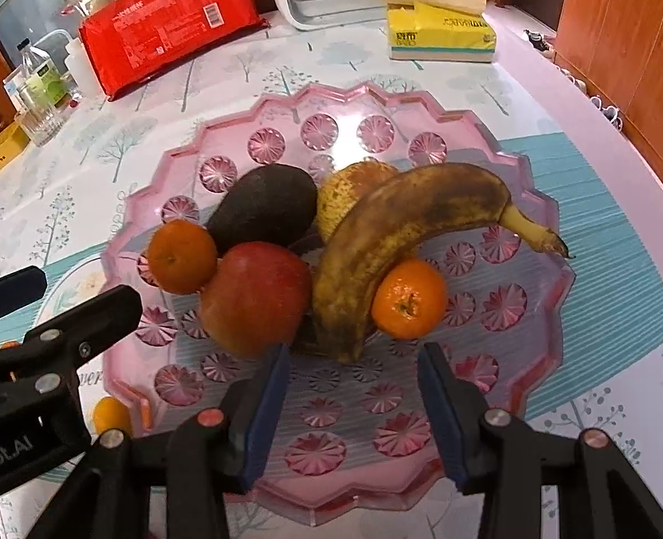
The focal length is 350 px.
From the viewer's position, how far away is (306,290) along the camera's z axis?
0.180m

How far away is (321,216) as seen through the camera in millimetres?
208

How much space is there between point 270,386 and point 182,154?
0.667ft

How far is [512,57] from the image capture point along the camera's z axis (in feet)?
1.176

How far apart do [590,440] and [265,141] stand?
0.265 metres

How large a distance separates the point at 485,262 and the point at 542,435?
13.6cm

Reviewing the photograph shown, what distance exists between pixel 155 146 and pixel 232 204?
22.9cm

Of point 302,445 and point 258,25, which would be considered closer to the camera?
point 302,445

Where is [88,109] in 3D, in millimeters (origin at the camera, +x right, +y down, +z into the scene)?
(-453, -287, 470)

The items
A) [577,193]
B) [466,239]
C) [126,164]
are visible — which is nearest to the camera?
[466,239]

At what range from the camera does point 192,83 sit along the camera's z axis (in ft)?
1.373

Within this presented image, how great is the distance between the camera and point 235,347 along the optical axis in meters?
0.180

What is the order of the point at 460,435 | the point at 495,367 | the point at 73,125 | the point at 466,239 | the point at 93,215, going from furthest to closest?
the point at 73,125 → the point at 93,215 → the point at 466,239 → the point at 495,367 → the point at 460,435

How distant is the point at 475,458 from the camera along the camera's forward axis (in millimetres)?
66

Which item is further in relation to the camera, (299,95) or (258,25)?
(258,25)

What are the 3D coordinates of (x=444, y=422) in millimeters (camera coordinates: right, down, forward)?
(29, 41, 82)

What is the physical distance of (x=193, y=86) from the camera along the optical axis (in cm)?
41.1

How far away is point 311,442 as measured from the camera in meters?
0.154

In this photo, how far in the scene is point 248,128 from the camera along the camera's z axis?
24.8 cm

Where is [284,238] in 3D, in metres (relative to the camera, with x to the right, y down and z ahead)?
(-0.030, -0.020, 0.215)

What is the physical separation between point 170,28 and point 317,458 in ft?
1.923

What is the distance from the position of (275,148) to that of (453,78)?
0.787ft

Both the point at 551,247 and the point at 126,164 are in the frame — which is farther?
the point at 126,164
